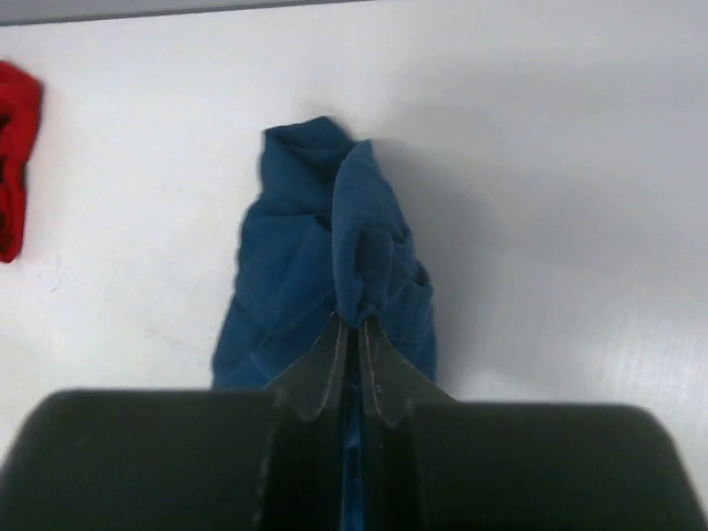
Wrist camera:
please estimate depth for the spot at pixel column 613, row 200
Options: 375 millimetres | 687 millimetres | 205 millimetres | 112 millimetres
205 millimetres
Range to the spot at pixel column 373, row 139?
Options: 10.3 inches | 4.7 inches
10.3 inches
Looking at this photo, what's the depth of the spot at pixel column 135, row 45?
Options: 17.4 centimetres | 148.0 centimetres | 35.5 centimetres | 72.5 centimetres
35.5 centimetres
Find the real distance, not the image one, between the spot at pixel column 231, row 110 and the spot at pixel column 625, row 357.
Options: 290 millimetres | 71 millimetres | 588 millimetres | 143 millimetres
290 millimetres
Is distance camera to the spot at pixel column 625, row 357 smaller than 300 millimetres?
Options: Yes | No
Yes
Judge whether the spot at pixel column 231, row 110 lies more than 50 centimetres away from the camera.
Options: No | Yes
No
